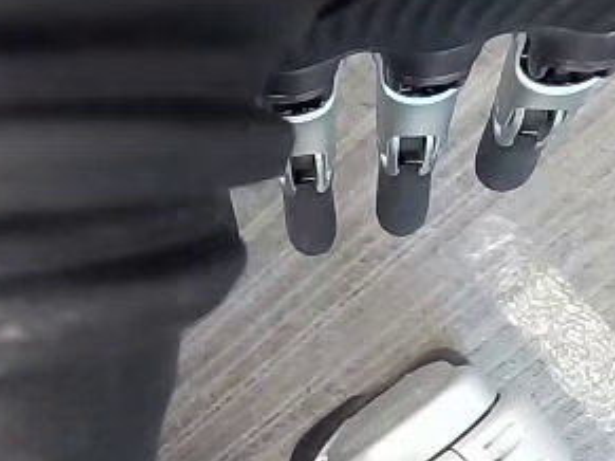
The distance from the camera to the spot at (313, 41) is ninety-two millimetres.
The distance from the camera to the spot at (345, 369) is five hundred ninety-two millimetres.
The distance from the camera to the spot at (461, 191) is five hundred ninety-six millimetres.
